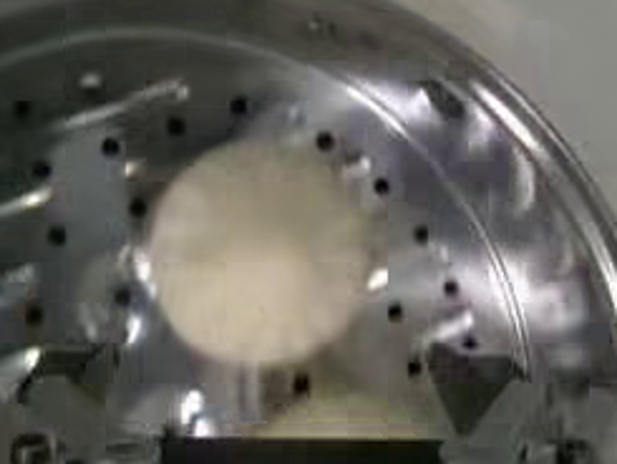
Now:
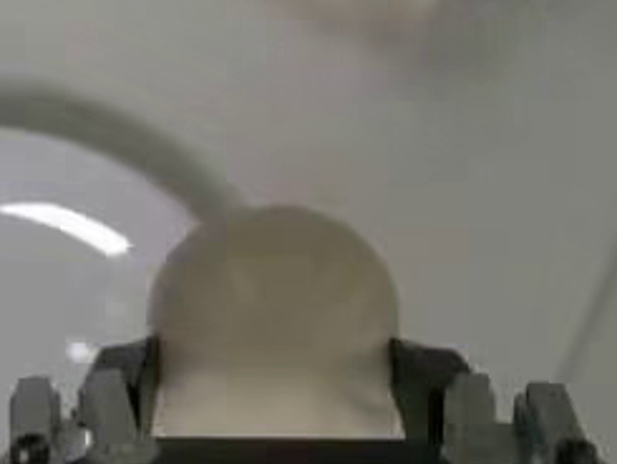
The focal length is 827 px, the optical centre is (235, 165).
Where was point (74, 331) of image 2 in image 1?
out of view
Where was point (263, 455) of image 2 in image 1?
on the gripper
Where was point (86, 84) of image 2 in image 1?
out of view
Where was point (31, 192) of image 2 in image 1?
out of view
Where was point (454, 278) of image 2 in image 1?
out of view
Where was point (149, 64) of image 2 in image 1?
out of view
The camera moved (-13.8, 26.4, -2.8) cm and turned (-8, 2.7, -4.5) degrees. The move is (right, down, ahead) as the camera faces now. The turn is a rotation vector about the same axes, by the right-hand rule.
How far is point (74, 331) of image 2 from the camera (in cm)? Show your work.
In image 1: out of view, so can't triangulate
Depth ≈ 44.9 cm
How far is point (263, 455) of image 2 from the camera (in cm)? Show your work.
In image 1: it moves with the camera, so can't triangulate
Depth ≈ 15.7 cm
